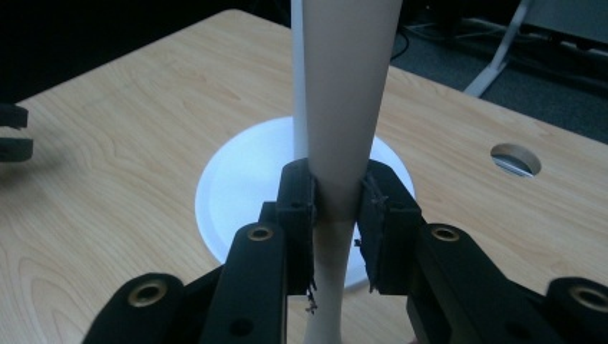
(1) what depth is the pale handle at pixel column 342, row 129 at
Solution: Around 76 millimeters.
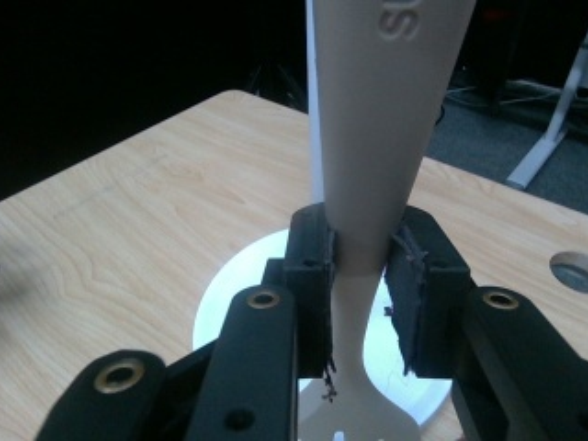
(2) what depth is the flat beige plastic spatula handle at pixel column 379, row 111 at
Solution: Around 64 millimeters.
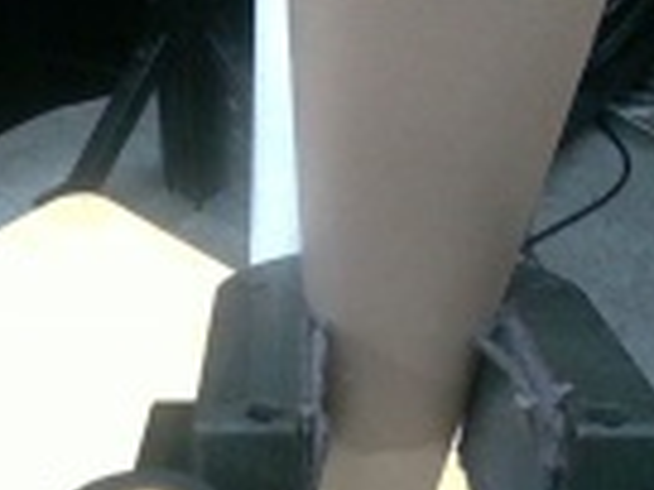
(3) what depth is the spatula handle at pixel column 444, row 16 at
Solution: Around 67 millimeters.
